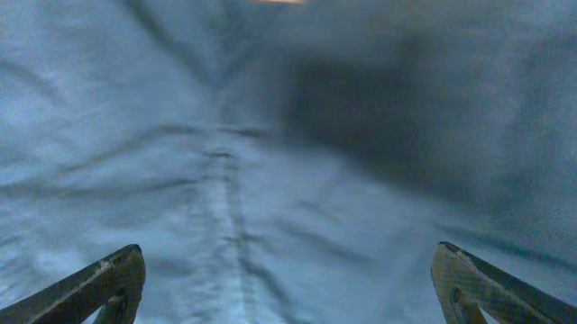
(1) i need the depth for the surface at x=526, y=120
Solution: It's about 7.7 inches away.
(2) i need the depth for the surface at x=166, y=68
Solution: It's about 9.9 inches away.
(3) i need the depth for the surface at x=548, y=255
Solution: It's about 7.4 inches away.
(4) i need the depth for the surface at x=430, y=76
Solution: It's about 8.2 inches away.
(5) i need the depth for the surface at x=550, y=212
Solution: It's about 7.4 inches away.
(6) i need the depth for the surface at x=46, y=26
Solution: It's about 11.0 inches away.
